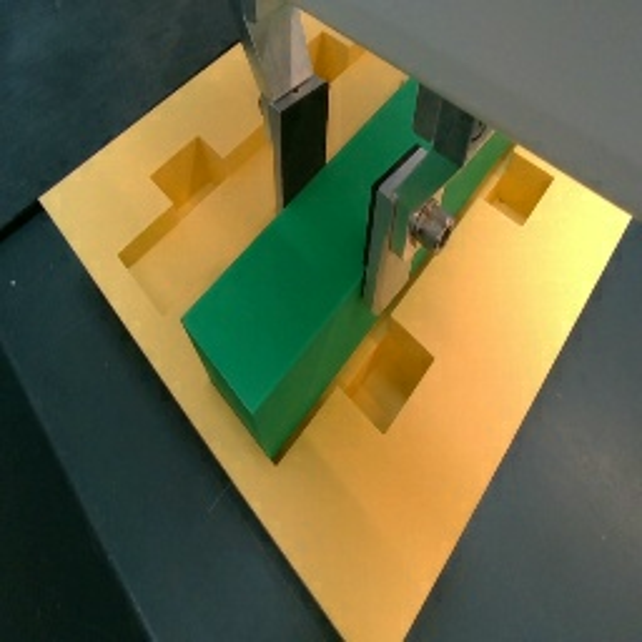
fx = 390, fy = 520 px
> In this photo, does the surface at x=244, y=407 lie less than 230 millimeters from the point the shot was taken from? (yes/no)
yes
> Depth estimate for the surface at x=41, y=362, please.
about 228 millimeters
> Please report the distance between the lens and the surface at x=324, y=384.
about 154 millimeters
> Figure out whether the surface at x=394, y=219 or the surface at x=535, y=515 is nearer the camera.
the surface at x=394, y=219
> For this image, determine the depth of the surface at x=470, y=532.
about 180 millimeters
